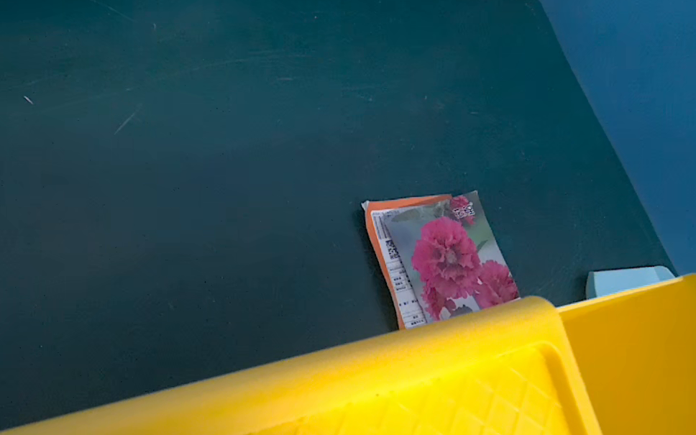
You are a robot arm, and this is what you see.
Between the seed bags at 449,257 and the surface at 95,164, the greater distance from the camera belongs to the seed bags at 449,257.
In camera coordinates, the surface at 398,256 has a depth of 16 inches.
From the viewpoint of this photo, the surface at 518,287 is 19 inches away.
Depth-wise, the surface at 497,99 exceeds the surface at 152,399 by 18 inches.
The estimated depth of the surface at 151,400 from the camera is 4 inches.
